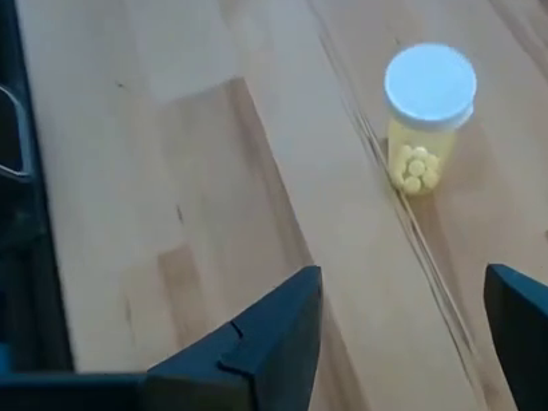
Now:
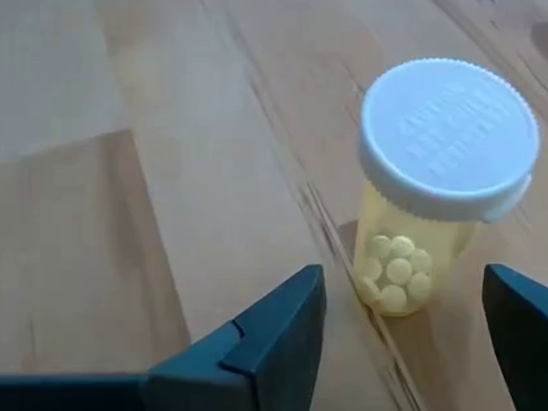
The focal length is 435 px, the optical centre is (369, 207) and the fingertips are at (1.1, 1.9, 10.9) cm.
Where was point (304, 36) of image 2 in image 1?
[357, 2]
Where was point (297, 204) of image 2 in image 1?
[352, 124]
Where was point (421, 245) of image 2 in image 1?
[432, 152]
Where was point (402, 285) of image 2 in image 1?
[419, 177]
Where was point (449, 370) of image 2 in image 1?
[445, 228]
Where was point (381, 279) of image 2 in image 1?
[405, 173]
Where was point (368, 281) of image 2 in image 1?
[397, 174]
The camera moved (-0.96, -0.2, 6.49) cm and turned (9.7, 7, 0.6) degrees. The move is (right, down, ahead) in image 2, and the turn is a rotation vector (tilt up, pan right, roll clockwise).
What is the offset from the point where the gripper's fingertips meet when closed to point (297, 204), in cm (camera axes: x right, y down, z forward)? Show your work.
Same point in image 1: (352, 124)
Lens distortion: small
Without the rotation = (352, 124) rotated by (-9.7, -7, -0.6) degrees = (298, 199)
Parallax in y = 199 - 204 = -5 px, too small to triangulate
Depth: about 12.1 cm
Right of the camera = (x - centre x) * depth / focal length = (297 - 369) * 12.1 / 435 = -2.0 cm
Down from the camera = (y - centre y) * depth / focal length = (204 - 207) * 12.1 / 435 = -0.1 cm
From the fingertips = (right, down, depth) - fingertips = (-2.0, -0.1, 12.1) - (1.1, 1.9, 10.9) = (-3.1, -2.0, 1.2) cm
Between the fingers? no
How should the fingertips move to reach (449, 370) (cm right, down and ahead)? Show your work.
Same point in image 1: (445, 228)
Lens distortion: small
Without the rotation = (445, 228) rotated by (-9.7, -7, -0.6) degrees = (393, 302)
Parallax in y = 302 - 370 = -68 px
Pixels from centre = 302 - 207 = 95 px
Depth = (focal length * move down - pixels from centre * move ahead) / parallax = (435 * (-0.2) - 95 * 6.49) / (-68) = (-87 - 616.55) / (-68) = -703.55 / (-68) = 10.3 cm
Right of the camera = (x - centre x) * depth / focal length = (449 - 369) * 10.3 / 435 = 1.9 cm
Down from the camera = (y - centre y) * depth / focal length = (370 - 207) * 10.3 / 435 = 3.9 cm
From the fingertips = (right, down, depth) - fingertips = (1.9, 3.9, 10.3) - (1.1, 1.9, 10.9) = (0.8, 2.0, -0.6) cm
Between the fingers? maybe
